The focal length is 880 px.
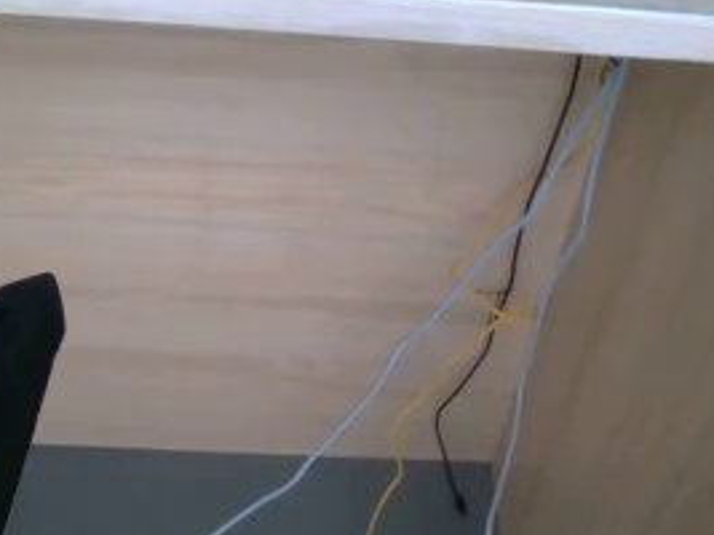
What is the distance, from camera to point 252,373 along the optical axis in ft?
3.910

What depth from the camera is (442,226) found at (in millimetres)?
1030

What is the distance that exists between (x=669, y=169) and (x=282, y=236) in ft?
1.457

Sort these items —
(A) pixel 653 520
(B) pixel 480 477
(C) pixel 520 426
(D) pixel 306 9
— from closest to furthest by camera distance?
(D) pixel 306 9 < (A) pixel 653 520 < (C) pixel 520 426 < (B) pixel 480 477

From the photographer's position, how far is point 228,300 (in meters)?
1.109

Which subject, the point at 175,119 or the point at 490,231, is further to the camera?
the point at 490,231

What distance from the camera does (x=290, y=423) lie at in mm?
1262

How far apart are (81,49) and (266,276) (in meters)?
0.334

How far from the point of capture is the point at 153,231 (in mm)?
1036

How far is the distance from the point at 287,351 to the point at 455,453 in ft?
1.028

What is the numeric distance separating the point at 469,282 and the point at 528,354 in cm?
14.4

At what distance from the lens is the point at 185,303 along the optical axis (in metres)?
1.108

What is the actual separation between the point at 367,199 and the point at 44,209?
14.16 inches

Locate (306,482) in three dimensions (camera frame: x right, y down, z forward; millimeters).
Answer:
(-71, 310, 1270)

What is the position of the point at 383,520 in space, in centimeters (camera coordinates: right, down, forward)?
(3.9, 35.5, 123.7)

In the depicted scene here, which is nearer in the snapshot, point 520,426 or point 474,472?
point 520,426

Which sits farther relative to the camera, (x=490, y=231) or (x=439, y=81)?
(x=490, y=231)

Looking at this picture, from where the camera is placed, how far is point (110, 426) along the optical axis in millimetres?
1266

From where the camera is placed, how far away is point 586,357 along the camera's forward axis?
933 mm

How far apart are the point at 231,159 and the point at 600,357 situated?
431 mm

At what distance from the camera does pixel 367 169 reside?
983mm

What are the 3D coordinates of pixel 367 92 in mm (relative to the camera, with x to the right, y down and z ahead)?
(12, -170, 921)

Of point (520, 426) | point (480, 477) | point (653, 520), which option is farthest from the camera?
point (480, 477)
